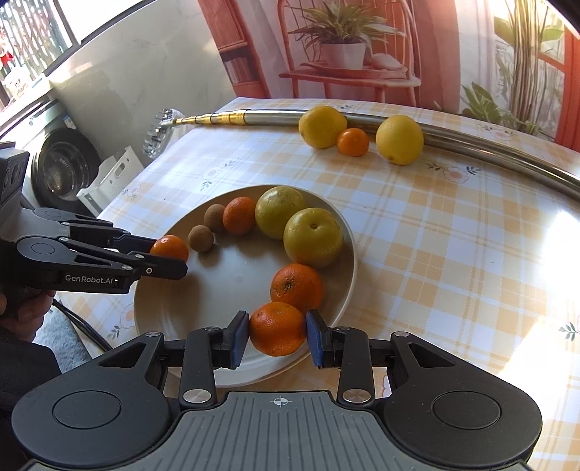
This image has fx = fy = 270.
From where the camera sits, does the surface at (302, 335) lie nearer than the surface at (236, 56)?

yes

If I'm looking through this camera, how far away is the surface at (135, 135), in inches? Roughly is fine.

48 inches

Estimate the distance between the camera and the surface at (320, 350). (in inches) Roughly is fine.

4 inches

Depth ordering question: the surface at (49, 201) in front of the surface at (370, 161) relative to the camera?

no

